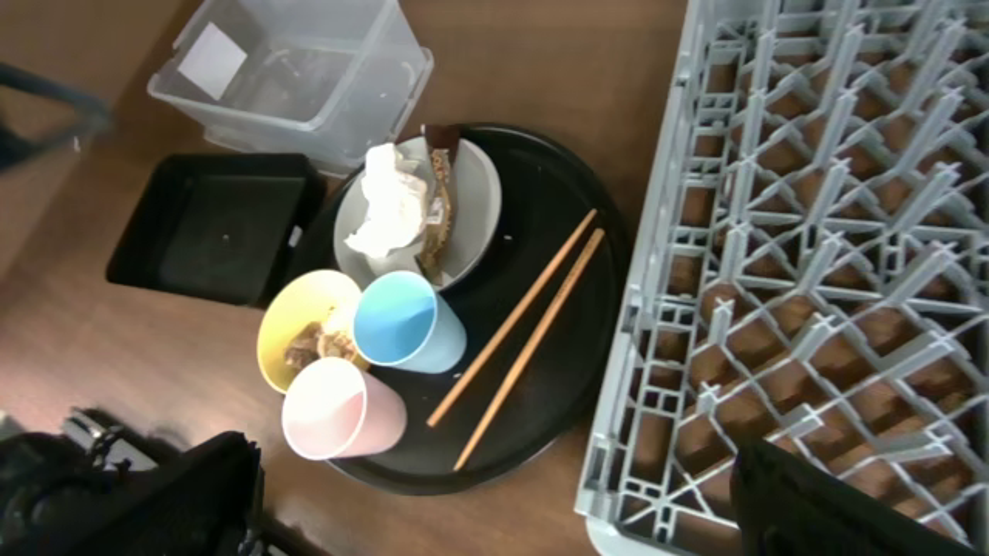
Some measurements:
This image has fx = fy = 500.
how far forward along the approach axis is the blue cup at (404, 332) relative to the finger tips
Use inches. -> 12.0 in.
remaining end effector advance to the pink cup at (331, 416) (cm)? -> 25.2 cm.
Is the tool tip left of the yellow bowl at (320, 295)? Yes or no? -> No.
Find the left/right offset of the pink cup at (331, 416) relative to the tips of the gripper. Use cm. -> 13.1 cm to the left.
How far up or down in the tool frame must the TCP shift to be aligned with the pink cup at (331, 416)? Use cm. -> 20.2 cm down.
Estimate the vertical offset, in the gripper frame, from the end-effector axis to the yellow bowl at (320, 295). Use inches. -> 6.1 in down.
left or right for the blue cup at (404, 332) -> Left.
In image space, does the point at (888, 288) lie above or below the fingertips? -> Above.
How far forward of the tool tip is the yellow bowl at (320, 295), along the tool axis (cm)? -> 37.5 cm.
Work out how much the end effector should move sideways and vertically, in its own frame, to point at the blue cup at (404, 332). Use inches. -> 3.0 in to the left; 6.1 in down.
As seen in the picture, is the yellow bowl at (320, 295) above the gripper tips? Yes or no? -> Yes.
